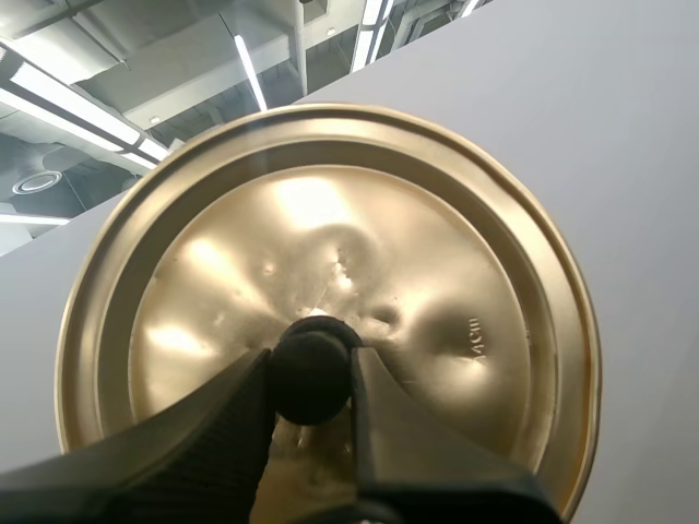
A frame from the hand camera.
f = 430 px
Query: distance from camera to the spot at pixel (9, 233)?
Result: Approximately 52.3 in.
Query: what depth is the spot at pixel (632, 254) at
Result: Approximately 16.1 in.
Query: Give me the range from the camera to the spot at pixel (526, 165).
Result: Approximately 15.9 in.
Query: Tell me the distance from the camera to the spot at pixel (616, 198).
Result: Approximately 16.1 in.
Query: What's the depth to the spot at pixel (664, 212)?
Result: Approximately 16.2 in.
Query: What's the depth to the spot at pixel (306, 340)?
Result: Approximately 4.8 in.
Query: Tell me if the spot at pixel (671, 292) is nearer to the camera than 7 in. Reply YES or NO.
Result: NO.
